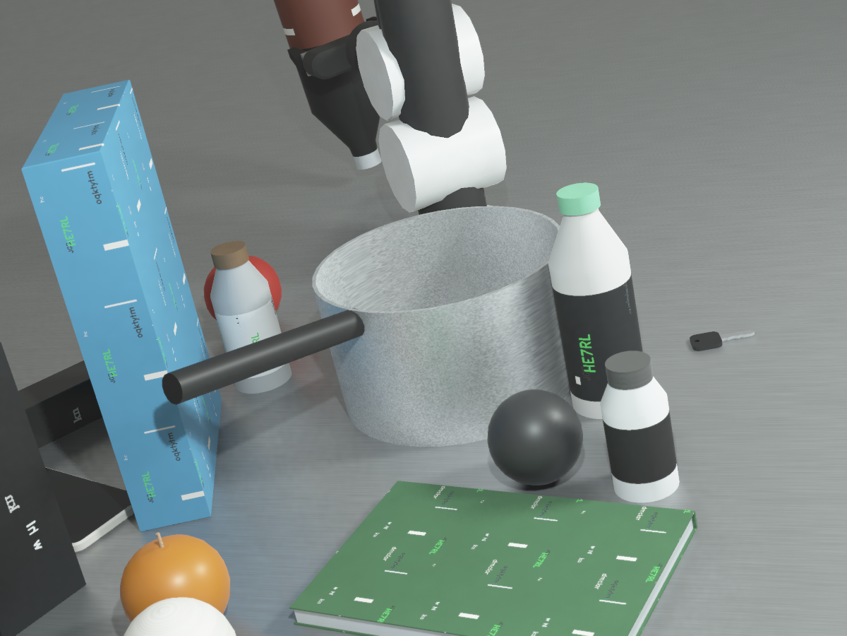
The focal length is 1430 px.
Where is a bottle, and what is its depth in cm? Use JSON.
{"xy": [591, 295], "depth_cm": 103.0}
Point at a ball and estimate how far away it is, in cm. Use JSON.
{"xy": [535, 437], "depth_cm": 96.9}
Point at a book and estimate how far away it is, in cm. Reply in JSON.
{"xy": [497, 566], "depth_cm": 90.5}
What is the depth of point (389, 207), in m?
1.588
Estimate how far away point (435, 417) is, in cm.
107.3
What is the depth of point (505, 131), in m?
1.754
